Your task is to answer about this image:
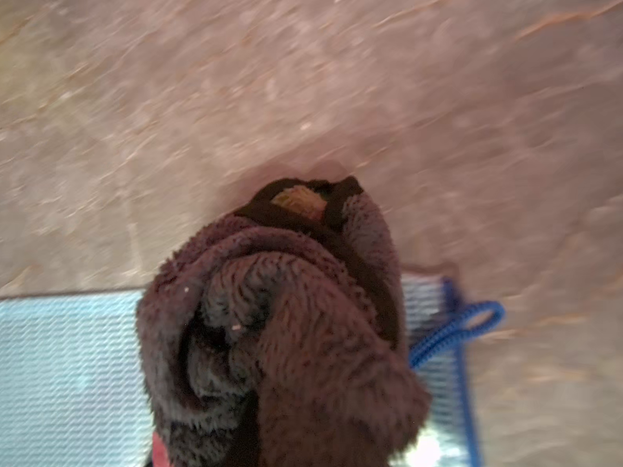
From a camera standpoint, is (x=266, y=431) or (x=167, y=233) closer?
(x=266, y=431)

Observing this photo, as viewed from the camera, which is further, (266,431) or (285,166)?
(285,166)

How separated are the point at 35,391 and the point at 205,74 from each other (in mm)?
166

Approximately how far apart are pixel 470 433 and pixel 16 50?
28.7 cm

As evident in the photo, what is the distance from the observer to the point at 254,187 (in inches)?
4.83

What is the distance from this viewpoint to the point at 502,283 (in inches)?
4.40

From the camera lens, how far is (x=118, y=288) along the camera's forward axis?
4.79 inches

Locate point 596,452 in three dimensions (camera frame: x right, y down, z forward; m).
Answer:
(0.105, 0.076, 0.104)

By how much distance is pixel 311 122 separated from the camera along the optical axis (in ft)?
0.407

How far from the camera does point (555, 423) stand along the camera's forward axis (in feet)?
0.347

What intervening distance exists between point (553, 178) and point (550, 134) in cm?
1.8

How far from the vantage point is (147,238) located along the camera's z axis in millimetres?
124

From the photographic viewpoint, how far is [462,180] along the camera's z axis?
0.384 ft

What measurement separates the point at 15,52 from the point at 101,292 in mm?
140

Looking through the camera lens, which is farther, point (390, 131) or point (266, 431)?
point (390, 131)

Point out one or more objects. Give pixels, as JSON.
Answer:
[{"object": "cloth", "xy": [282, 325]}]

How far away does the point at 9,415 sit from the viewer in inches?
4.67

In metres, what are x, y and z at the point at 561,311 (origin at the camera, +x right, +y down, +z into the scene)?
(0.098, 0.029, 0.109)
